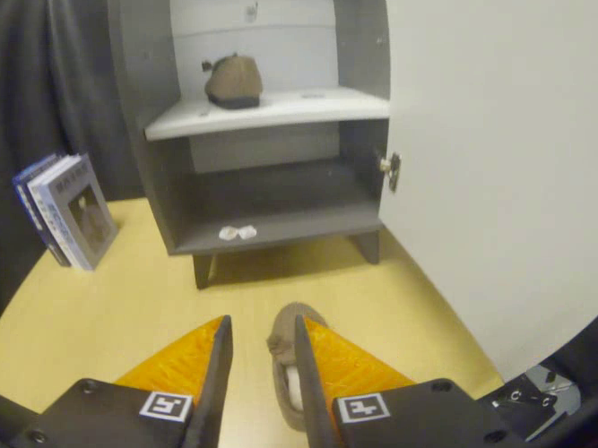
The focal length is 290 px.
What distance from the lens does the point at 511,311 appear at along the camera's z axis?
0.709 ft

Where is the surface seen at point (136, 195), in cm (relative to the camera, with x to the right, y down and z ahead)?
(-47.9, -9.0, 77.3)

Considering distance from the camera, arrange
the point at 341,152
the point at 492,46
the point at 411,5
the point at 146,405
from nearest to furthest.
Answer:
the point at 146,405
the point at 492,46
the point at 411,5
the point at 341,152

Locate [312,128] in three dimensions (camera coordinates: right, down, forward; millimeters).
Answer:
(34, -257, 659)

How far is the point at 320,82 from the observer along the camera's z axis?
55.3cm

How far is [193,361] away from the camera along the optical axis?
9.4cm

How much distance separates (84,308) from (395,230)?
0.577 meters

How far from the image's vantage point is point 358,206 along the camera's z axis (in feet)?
1.663

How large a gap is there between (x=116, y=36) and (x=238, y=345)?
0.494m

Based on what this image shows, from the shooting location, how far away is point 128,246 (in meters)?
0.593

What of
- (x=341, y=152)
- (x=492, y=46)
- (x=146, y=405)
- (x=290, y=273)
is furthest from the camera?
(x=341, y=152)

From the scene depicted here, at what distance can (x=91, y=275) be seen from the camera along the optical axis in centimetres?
50.8

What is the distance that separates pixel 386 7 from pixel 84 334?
2.490 ft

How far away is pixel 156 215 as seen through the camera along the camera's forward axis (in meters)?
0.373

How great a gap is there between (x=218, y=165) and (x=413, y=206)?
0.473 metres

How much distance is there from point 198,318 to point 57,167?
1.479ft

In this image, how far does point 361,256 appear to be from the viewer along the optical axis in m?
0.563

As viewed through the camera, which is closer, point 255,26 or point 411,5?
point 411,5

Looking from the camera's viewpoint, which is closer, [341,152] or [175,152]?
[175,152]

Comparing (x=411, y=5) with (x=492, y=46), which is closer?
(x=492, y=46)

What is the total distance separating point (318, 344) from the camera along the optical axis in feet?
0.383

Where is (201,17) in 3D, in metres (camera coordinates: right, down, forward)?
(-0.183, -0.461, 0.413)

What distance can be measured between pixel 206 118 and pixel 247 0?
0.361 metres
